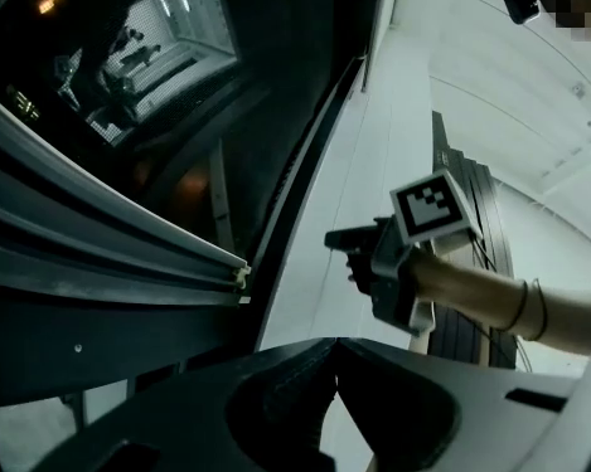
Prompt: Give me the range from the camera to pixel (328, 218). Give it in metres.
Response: Approximately 0.339 metres.

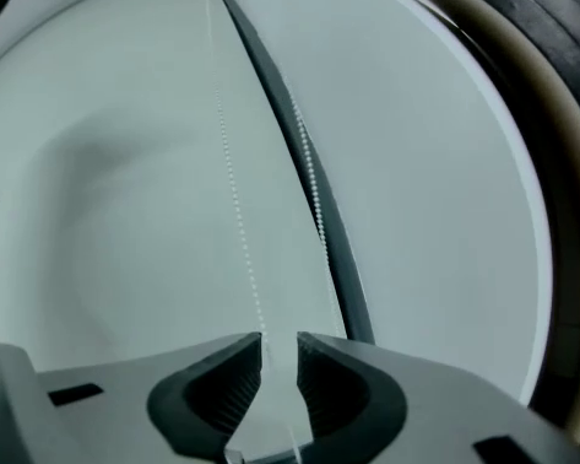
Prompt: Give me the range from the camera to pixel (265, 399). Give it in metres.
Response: Approximately 0.231 metres.

